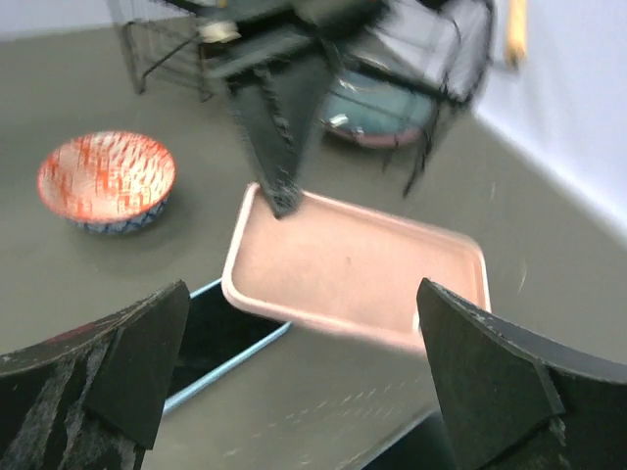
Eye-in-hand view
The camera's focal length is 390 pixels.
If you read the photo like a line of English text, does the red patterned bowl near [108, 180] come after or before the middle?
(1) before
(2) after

1

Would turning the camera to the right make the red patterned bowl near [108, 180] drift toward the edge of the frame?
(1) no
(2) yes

2

